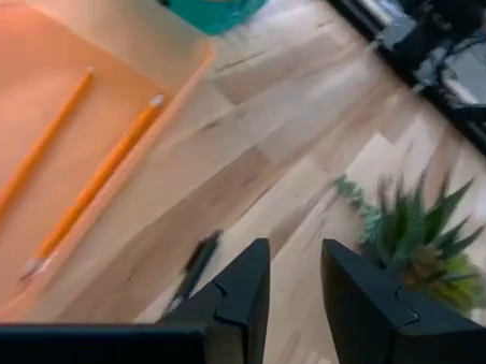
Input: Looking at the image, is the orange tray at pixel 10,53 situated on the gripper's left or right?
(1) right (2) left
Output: (2)
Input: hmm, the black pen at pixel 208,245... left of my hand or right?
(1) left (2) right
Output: (1)
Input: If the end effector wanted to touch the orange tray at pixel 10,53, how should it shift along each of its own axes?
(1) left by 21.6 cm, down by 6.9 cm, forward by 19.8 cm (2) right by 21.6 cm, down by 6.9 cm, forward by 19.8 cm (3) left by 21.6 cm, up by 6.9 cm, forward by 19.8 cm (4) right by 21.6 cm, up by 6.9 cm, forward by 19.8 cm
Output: (3)
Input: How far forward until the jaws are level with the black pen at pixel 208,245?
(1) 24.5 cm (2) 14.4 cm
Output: (2)
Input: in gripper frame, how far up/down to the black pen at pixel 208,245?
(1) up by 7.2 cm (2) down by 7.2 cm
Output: (2)
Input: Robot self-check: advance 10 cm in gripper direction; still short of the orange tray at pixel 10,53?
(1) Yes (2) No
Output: (1)
